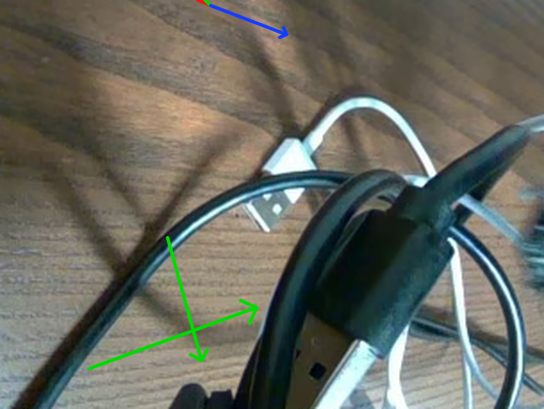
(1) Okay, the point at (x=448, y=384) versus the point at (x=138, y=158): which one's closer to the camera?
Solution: the point at (x=138, y=158)
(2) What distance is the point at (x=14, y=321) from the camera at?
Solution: 12.4 cm
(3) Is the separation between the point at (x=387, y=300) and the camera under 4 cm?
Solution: no
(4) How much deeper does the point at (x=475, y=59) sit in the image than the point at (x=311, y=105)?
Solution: 6.6 cm
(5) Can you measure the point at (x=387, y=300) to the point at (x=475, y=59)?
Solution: 19.0 cm
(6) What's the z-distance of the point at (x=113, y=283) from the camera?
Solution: 14.0 cm
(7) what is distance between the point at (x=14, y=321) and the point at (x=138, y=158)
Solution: 4.7 cm
